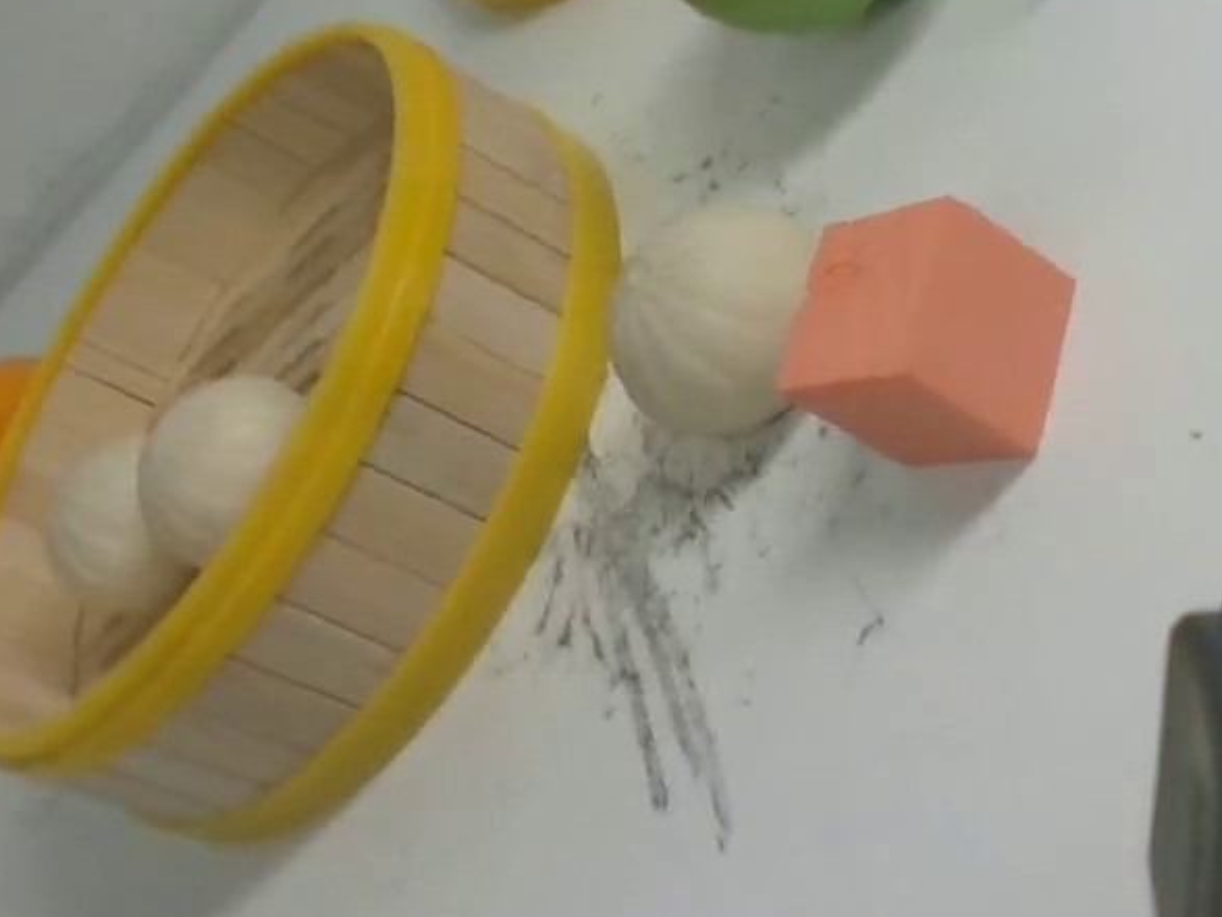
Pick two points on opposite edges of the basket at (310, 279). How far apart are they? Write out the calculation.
True size ≈ 20.3 cm
Edges: (44, 776), (544, 116)
Size in the image = √((544 − 44)² + (776 − 116)²) = 828 px
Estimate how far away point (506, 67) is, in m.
0.598
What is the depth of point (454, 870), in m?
0.419
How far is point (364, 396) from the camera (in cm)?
42.0
